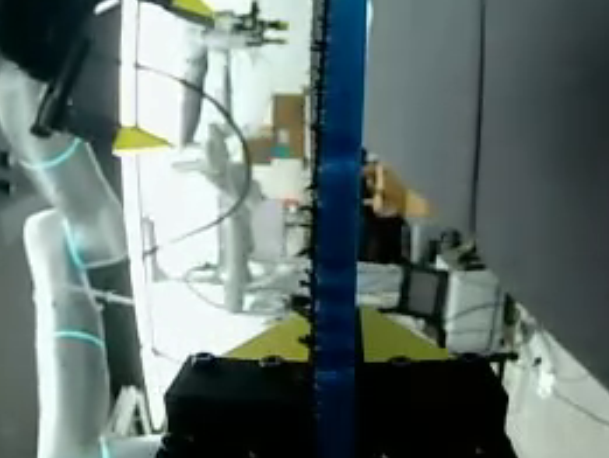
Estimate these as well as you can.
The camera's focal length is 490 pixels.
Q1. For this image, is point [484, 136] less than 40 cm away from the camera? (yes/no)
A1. No

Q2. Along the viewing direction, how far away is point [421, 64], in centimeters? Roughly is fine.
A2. Roughly 84 cm from the viewpoint.

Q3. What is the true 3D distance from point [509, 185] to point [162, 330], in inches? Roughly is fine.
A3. approx 187 in

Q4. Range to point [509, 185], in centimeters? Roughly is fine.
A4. Its depth is about 53 cm.

